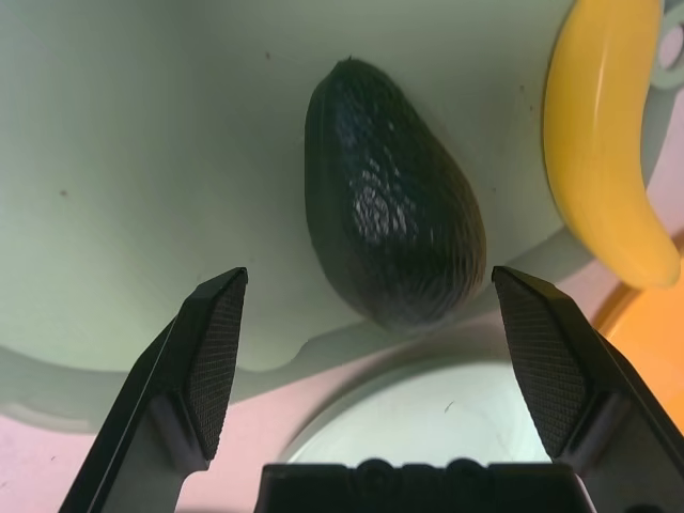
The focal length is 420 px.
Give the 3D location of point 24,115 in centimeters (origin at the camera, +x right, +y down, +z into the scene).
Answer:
(-9.6, -4.3, 12.9)

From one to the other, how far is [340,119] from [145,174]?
0.069 meters

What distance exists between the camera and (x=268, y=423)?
20.3 centimetres

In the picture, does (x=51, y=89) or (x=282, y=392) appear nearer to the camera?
(x=51, y=89)

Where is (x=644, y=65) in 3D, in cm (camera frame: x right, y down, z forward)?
(11.8, -7.3, 16.0)

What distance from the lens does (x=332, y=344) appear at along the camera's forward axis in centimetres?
19.2

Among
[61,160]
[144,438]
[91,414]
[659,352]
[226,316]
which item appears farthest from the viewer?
[659,352]

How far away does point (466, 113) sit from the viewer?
164mm

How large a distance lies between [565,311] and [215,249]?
0.120 m

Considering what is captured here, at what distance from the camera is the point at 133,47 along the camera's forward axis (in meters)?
0.128

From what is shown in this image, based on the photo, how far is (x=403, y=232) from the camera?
0.135 metres

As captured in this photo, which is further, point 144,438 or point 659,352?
point 659,352

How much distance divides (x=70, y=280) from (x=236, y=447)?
110mm

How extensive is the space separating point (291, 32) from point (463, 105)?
70mm

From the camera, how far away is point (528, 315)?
103 mm

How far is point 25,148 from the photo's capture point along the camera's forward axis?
132 millimetres

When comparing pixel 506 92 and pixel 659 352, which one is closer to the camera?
pixel 506 92

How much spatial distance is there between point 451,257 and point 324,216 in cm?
4.6

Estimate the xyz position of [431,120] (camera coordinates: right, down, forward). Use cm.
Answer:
(3.7, -5.2, 16.2)

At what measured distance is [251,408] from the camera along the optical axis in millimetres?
196

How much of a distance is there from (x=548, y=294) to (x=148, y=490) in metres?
0.094

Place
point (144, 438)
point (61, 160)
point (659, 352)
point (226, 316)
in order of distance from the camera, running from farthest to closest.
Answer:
point (659, 352), point (61, 160), point (226, 316), point (144, 438)

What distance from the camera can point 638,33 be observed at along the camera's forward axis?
15.5 cm
